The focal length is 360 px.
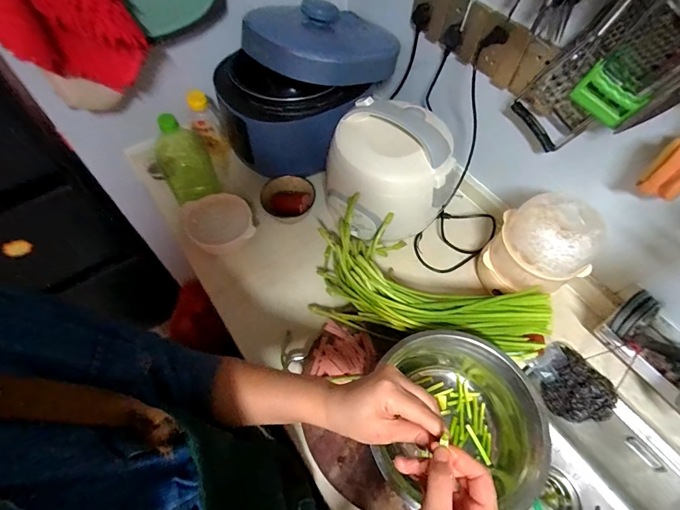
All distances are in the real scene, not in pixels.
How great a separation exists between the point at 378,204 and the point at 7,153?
34.41 inches

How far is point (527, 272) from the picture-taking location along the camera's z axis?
0.591 m

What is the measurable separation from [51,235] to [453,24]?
1141mm

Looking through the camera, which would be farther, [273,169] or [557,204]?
[273,169]

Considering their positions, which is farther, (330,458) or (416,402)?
(330,458)

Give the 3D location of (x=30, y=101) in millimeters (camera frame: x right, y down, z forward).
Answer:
(-626, -312, 737)

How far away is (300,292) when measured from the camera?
2.263ft

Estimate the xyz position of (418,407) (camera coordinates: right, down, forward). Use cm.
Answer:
(7.3, 14.3, 34.2)

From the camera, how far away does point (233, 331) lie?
677 millimetres

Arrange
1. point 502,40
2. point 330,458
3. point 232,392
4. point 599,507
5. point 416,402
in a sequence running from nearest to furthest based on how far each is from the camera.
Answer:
1. point 416,402
2. point 232,392
3. point 330,458
4. point 502,40
5. point 599,507

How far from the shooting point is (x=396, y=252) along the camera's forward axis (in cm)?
73.7

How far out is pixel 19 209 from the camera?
3.086ft

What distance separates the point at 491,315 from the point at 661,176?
11.18 inches

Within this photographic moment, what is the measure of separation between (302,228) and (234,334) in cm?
25.8

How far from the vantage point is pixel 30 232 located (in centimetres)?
99.5

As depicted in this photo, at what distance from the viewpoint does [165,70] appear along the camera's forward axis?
2.560 ft

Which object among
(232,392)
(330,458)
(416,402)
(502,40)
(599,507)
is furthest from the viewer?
(599,507)

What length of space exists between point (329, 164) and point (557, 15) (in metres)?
0.386

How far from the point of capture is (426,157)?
0.593m

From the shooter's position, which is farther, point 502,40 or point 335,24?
point 335,24

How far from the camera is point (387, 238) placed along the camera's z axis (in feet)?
2.282

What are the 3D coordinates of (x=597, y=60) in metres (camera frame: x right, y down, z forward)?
(0.328, -0.248, 0.465)

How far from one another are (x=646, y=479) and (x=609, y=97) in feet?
2.351
